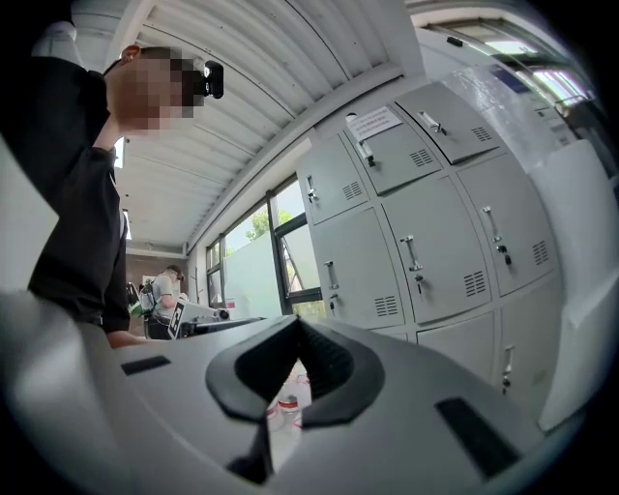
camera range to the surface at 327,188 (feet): 2.1
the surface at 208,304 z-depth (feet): 10.1
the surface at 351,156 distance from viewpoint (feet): 1.9
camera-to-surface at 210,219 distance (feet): 8.4
